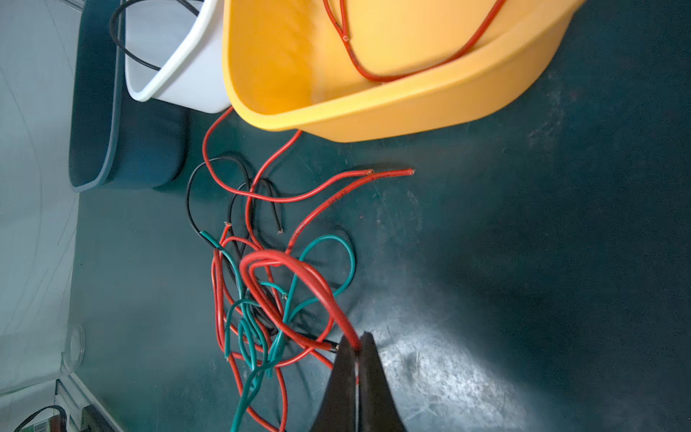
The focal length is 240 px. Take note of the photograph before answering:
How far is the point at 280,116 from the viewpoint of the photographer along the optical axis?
105 mm

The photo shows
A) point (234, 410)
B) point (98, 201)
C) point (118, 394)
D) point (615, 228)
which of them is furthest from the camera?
point (98, 201)

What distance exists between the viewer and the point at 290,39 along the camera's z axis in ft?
0.53

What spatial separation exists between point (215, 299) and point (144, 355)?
0.20 meters

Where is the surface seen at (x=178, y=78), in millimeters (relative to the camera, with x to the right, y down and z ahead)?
(-132, -90, 178)

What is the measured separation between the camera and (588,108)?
4.02 inches

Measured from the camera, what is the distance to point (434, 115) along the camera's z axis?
10.8cm

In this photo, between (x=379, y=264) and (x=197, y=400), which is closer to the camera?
(x=379, y=264)

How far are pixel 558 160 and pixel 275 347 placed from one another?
196mm

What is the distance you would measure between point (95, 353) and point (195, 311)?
13.09 inches

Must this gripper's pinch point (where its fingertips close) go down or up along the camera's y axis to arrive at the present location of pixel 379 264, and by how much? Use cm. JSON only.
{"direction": "up", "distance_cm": 1.8}

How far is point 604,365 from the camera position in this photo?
0.312ft

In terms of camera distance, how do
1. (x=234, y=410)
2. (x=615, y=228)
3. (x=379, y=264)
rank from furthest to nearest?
(x=234, y=410), (x=379, y=264), (x=615, y=228)

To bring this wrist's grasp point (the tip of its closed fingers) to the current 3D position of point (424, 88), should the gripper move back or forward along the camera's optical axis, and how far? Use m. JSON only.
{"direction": "back", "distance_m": 0.020}

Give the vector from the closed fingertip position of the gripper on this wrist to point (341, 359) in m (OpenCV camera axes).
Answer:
(-0.004, -0.005, -0.017)

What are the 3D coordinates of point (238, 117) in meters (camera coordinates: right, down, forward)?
(-0.115, -0.082, 0.233)

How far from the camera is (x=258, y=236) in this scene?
0.21 metres

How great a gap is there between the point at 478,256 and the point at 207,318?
0.25 metres

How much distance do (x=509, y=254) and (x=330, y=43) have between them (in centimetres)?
16.9

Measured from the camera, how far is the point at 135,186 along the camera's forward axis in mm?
270

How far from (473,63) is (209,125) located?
0.28m

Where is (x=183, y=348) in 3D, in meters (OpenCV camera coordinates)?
(-0.188, 0.142, 0.261)

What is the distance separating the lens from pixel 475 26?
125mm

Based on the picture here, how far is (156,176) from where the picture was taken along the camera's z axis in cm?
26.6

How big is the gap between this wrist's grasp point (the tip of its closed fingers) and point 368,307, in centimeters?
5.6

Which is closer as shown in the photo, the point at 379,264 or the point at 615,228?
the point at 615,228
